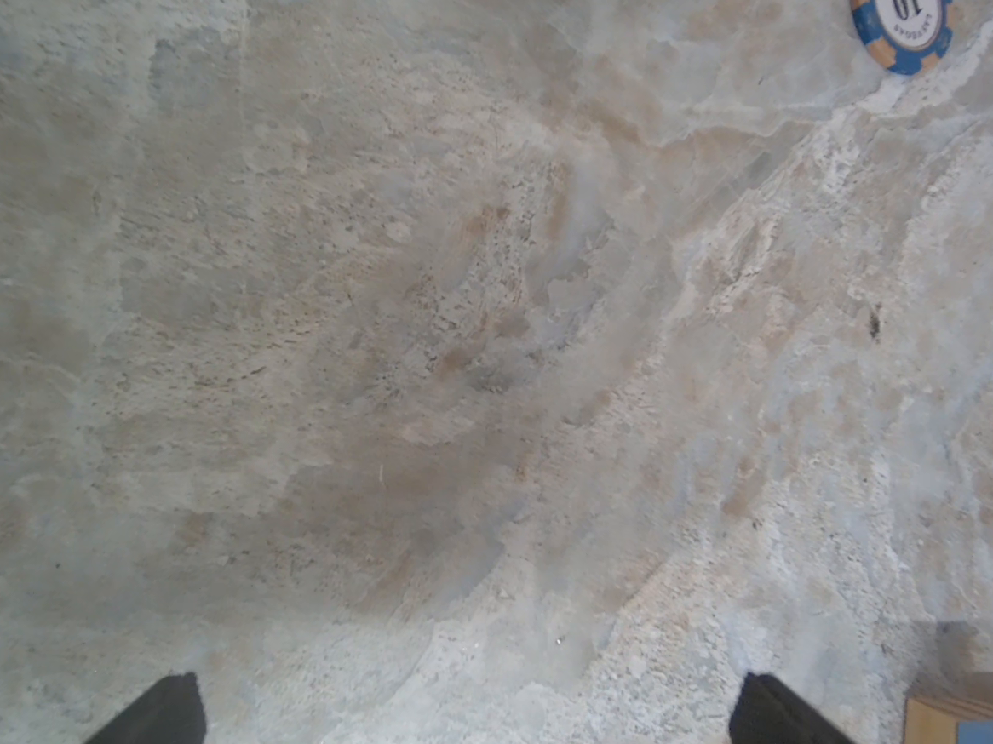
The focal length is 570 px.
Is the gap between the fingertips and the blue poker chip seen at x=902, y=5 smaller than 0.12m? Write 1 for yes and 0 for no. 0
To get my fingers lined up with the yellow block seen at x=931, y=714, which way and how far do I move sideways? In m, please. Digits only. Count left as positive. -0.14
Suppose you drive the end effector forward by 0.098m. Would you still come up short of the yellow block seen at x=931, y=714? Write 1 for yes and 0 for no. 0
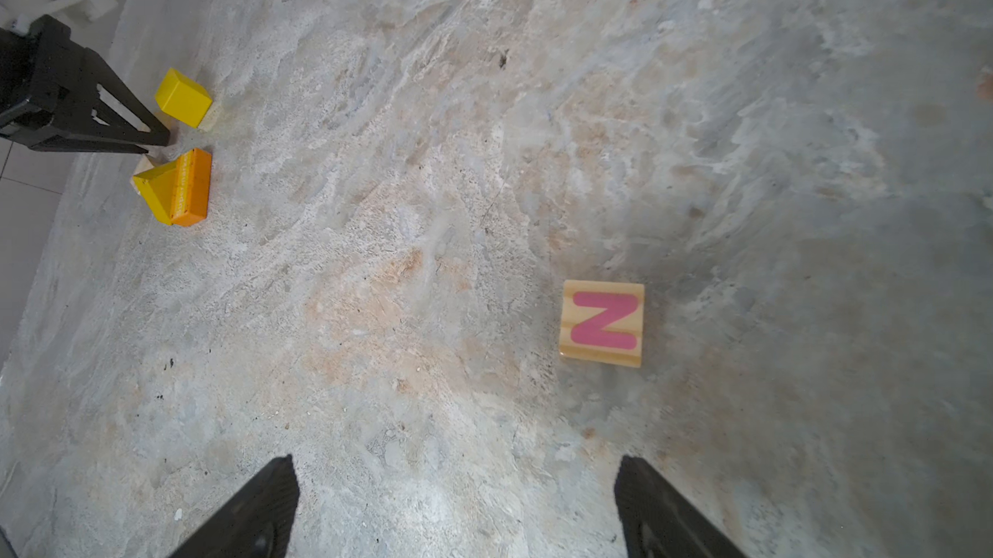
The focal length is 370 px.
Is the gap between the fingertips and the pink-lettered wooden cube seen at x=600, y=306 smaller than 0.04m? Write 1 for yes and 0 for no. 0
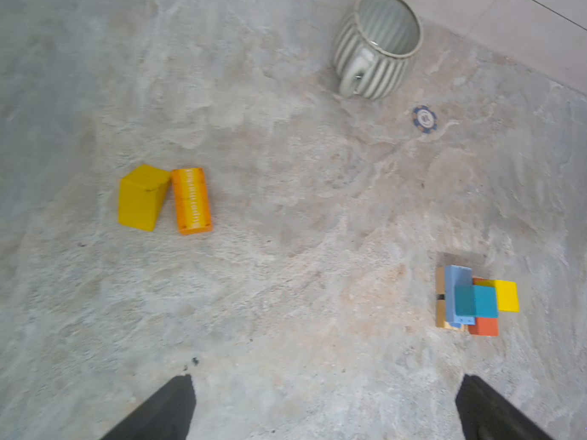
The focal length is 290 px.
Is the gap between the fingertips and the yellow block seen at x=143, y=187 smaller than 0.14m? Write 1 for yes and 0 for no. 0
